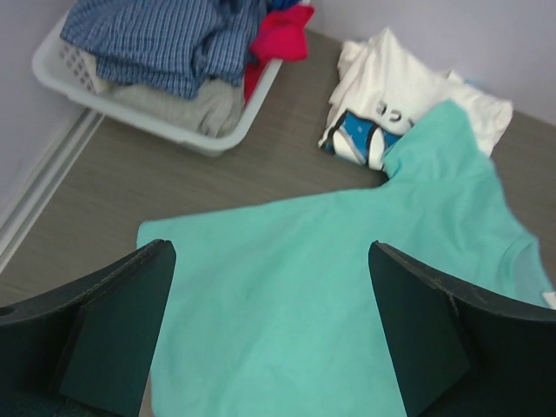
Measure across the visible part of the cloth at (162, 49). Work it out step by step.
Physical size ≈ 18.2 cm
Edges: (82, 49), (248, 49)
Size in pixels = 248 − 82 = 166 px
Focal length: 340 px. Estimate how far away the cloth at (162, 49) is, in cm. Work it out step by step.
Depth = focal length × physical size / size in pixels = 340 × 18.2 / 166 = 37.3 cm
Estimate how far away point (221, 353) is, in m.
0.41
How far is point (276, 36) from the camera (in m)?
0.44
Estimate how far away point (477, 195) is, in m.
0.49
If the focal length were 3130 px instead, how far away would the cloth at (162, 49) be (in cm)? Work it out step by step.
Depth = focal length × physical size / size in pixels = 3130 × 18.2 / 166 = 343.2 cm
